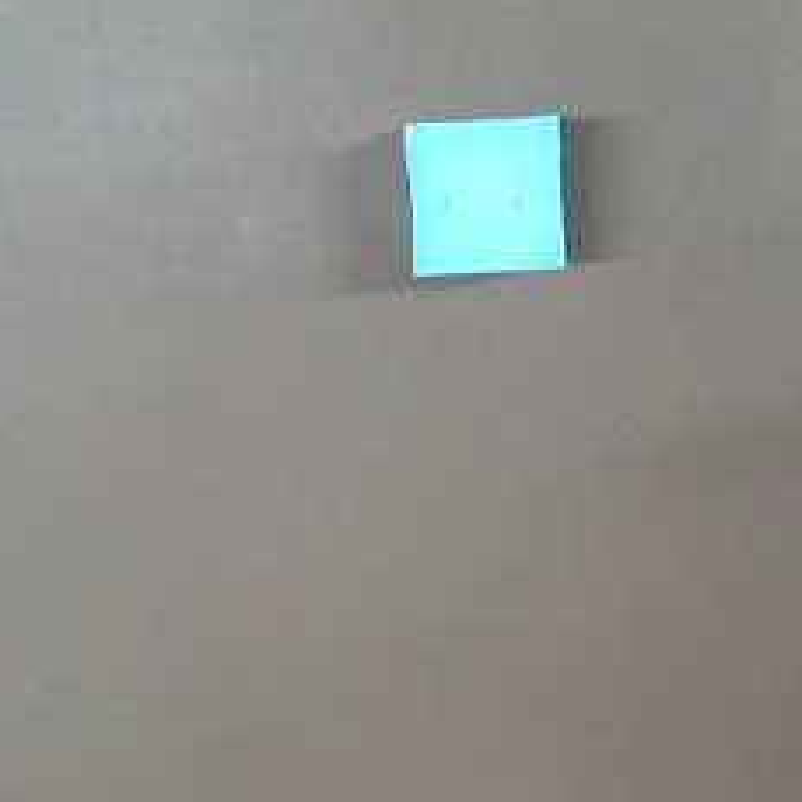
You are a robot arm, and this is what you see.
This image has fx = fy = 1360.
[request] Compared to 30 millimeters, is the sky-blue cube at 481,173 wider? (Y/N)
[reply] Y.
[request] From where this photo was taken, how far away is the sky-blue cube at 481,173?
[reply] 22.5 inches.
